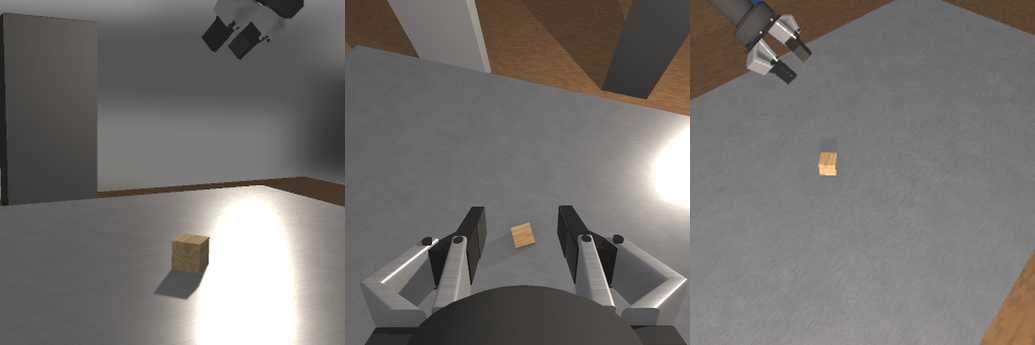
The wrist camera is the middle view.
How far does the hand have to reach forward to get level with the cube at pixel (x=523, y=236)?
17.7cm.
